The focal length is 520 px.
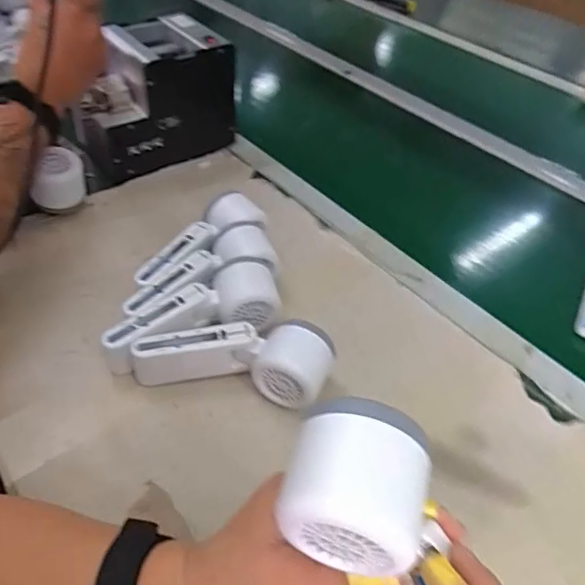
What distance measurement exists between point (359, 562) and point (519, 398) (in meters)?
0.305

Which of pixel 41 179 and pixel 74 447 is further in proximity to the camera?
pixel 41 179

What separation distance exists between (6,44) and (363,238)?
1.915 feet

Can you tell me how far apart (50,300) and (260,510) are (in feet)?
1.066

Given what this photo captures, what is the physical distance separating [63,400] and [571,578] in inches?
15.55

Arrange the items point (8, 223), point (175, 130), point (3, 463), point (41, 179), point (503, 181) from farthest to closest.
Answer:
1. point (503, 181)
2. point (175, 130)
3. point (41, 179)
4. point (8, 223)
5. point (3, 463)

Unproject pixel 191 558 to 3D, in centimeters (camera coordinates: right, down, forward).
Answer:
(-5.3, 13.8, 27.2)

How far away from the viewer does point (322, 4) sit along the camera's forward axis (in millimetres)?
1328

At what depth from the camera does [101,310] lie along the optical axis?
48.8 cm

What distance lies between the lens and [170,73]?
1.839ft

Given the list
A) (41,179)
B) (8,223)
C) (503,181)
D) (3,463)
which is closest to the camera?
(3,463)

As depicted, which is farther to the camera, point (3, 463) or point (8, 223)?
point (8, 223)

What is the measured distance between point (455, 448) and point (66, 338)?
347 millimetres

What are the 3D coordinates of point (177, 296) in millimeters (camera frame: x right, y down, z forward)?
(-103, 3, 457)

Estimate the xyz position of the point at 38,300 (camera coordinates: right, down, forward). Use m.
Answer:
(-0.244, 0.008, 0.486)

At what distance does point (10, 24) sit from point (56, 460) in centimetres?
71.9

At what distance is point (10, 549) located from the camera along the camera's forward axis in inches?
11.33

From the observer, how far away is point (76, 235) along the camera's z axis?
21.39 inches

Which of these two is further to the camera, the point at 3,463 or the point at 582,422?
the point at 582,422

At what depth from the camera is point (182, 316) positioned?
44.8 cm

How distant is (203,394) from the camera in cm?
44.0

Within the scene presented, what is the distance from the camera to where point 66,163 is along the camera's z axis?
530 mm

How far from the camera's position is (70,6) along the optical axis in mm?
461
